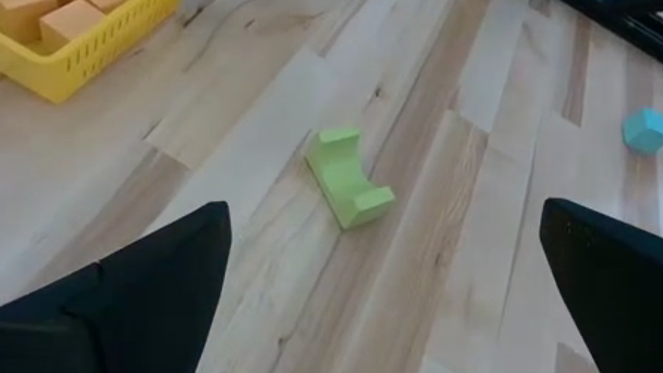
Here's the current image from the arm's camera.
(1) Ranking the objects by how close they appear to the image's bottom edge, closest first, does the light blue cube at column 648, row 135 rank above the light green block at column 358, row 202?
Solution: no
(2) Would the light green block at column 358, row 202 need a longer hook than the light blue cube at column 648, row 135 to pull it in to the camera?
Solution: no
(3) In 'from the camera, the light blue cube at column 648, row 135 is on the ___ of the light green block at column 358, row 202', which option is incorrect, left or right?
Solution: left
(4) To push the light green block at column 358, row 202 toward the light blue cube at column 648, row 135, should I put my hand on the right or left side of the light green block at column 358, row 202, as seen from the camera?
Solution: left
